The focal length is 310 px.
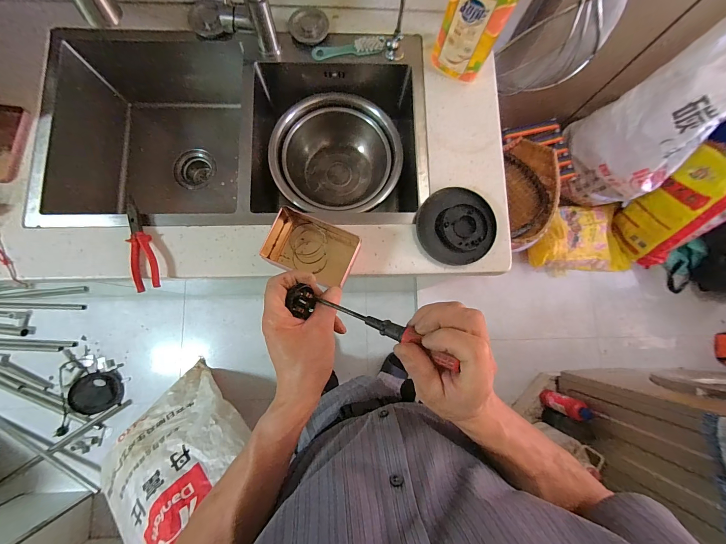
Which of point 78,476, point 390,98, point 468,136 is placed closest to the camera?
point 468,136

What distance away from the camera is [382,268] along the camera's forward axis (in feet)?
1.94

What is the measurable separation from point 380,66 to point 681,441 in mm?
1153

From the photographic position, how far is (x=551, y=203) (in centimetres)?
89.4

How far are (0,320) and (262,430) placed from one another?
5.677 ft

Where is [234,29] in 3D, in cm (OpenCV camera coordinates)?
(-24.9, -47.0, 59.1)

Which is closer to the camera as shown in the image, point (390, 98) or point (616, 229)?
point (390, 98)

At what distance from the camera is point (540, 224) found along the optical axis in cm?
91.8

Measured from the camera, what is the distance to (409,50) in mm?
665

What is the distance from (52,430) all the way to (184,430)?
2.324ft

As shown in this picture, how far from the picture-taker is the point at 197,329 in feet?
4.46

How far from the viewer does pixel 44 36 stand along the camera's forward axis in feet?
2.15

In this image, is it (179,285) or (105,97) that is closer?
(105,97)

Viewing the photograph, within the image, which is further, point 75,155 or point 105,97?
point 105,97

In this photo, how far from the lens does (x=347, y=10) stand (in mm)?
664

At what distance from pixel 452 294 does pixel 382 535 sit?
1157mm

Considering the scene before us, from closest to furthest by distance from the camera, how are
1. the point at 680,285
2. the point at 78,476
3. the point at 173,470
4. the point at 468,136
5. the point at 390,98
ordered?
the point at 468,136
the point at 390,98
the point at 173,470
the point at 78,476
the point at 680,285

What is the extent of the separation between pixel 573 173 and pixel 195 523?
4.773ft

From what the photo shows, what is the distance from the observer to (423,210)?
0.60 metres

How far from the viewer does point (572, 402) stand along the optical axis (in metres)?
1.08

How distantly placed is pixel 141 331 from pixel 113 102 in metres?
0.95

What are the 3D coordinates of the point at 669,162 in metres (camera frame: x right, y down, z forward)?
(0.926, -0.332, 0.922)

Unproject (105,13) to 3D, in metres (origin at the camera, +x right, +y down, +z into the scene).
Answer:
(-0.363, -0.366, 0.431)
